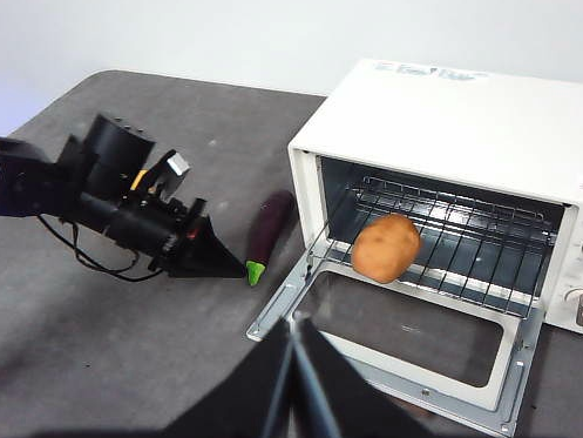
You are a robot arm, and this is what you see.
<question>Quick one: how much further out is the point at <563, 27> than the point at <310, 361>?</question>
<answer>Roughly 662 mm.</answer>
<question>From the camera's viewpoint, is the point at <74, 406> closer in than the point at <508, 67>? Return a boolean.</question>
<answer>True</answer>
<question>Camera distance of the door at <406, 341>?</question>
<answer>Roughly 621 mm.</answer>
